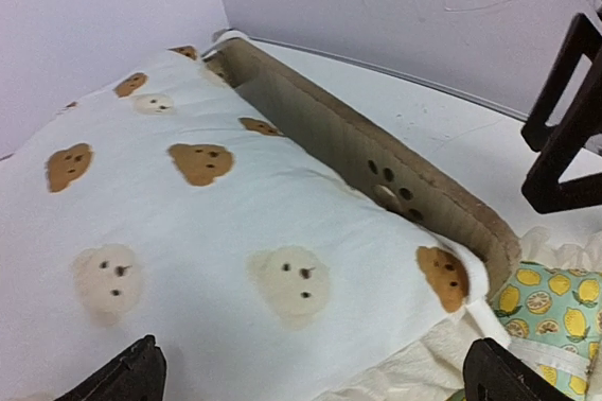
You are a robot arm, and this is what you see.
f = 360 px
- If the bear-print cushion at x=159, y=212 were knocked straight sideways toward the closer of the photo's left and right edges, which edge would it head for, right or left?
- left
- In the camera image, with column numbers increasing leftward, does the paw-print cutout at x=394, y=197 have a larger or smaller column number than the gripper?
- smaller
- Panning which way, right or left, would be a mistake if you want the bear-print cushion at x=159, y=212 centred in the shot?
- right
